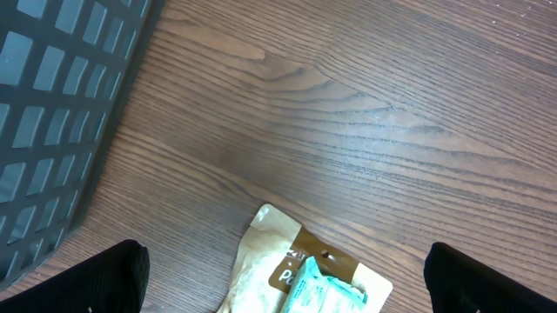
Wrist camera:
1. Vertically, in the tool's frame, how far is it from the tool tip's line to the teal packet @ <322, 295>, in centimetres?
14.6 cm down
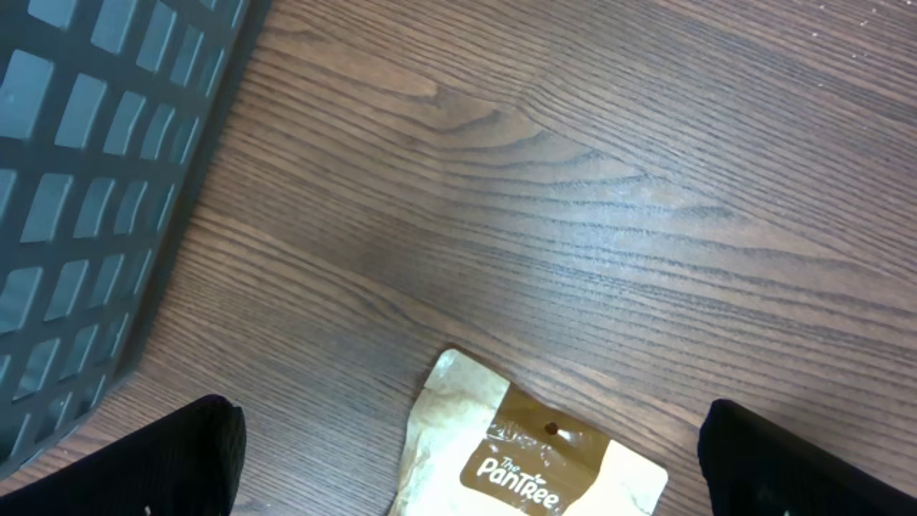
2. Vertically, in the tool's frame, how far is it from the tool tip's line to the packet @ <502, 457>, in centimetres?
14.4 cm down
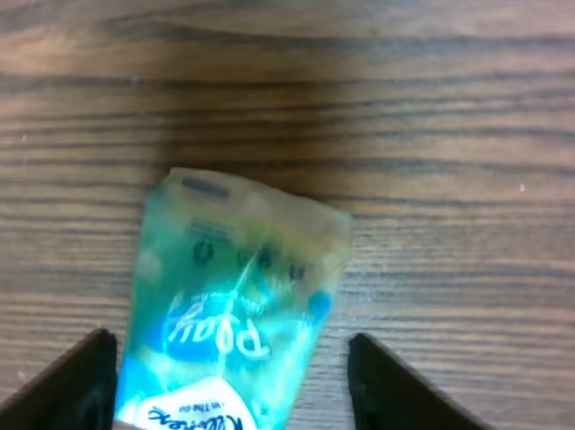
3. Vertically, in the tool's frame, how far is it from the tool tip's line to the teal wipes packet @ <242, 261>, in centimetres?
2.1 cm up
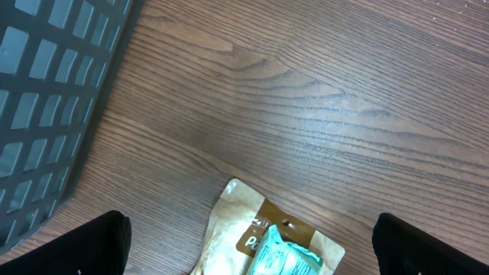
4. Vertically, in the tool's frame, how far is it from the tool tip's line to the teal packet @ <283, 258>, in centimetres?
14.6 cm down
